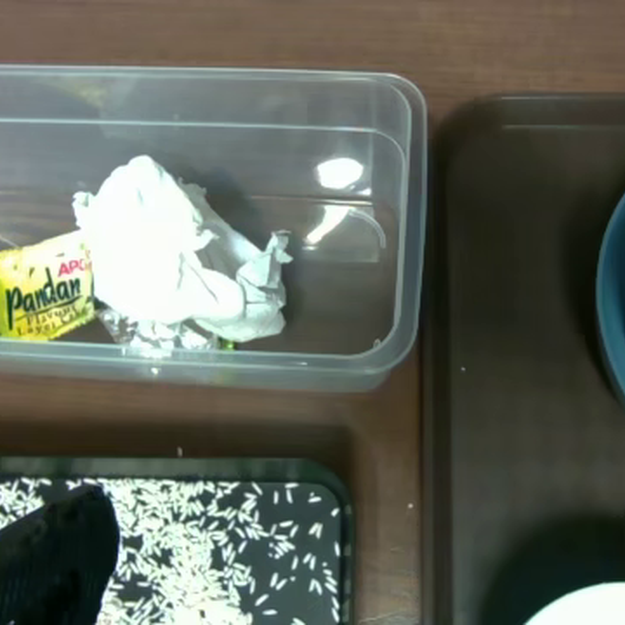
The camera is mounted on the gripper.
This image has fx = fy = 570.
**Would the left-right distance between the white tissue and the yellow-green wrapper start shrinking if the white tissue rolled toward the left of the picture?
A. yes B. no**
A. yes

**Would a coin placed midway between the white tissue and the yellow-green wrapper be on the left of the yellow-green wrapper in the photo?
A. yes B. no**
B. no

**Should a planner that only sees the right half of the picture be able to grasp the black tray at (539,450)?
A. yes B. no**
A. yes

